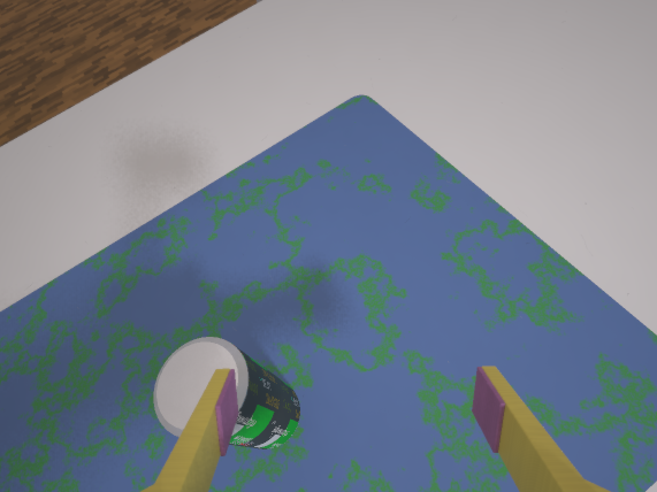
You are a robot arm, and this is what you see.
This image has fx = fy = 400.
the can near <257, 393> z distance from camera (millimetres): 220
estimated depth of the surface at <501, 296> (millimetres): 340
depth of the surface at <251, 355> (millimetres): 349
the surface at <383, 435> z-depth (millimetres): 301
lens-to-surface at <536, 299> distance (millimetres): 334
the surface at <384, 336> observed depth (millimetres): 339
